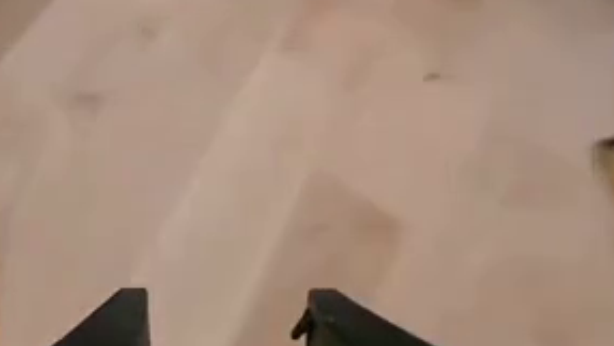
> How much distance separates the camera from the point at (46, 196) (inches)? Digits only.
10.2
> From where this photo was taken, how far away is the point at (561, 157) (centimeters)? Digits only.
39.8
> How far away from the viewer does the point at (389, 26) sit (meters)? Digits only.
0.389
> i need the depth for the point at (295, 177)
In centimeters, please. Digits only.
31.6
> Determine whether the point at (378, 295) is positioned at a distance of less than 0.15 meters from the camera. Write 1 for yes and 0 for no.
0
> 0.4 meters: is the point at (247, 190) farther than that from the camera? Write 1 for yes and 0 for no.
0
